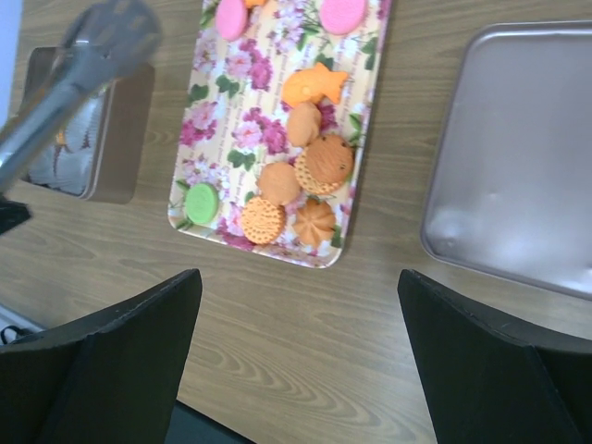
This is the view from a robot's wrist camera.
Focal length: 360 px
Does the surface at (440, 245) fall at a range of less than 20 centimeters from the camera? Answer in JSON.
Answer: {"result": false}
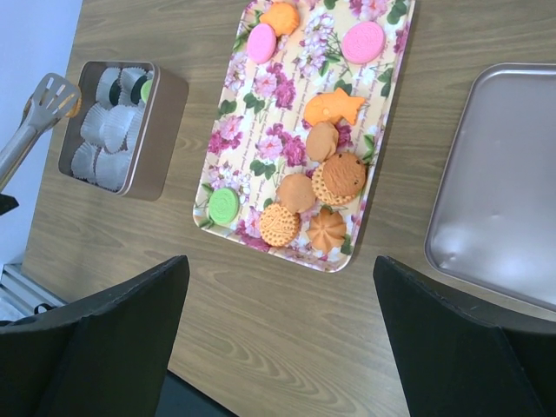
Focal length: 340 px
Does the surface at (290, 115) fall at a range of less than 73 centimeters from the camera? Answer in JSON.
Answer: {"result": true}
